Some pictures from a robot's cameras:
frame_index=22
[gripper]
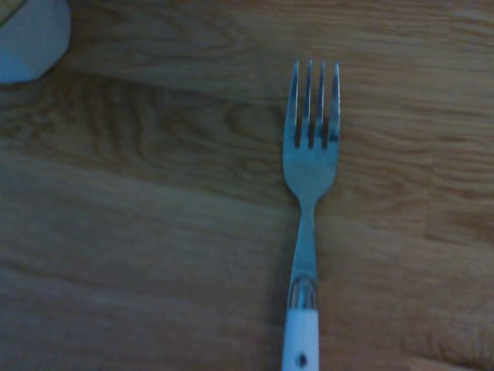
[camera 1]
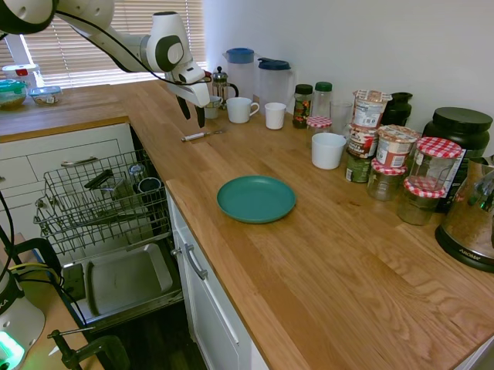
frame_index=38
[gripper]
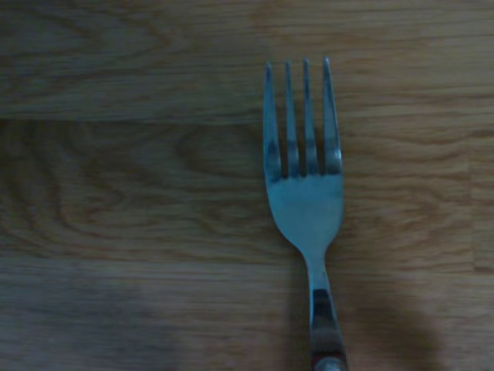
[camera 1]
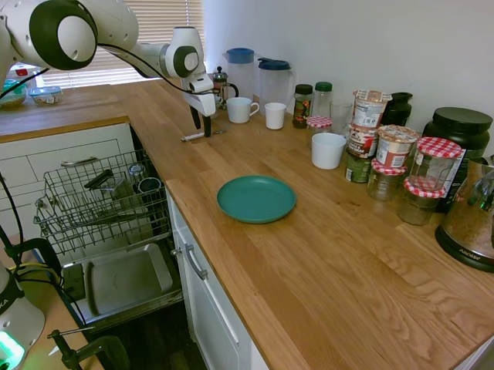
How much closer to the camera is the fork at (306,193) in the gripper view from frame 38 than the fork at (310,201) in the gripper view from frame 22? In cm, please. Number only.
6
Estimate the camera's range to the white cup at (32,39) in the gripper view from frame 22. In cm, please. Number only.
24
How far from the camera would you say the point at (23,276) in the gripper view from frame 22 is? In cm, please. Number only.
23
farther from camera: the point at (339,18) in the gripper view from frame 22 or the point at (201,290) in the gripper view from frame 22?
point at (339,18) in the gripper view from frame 22
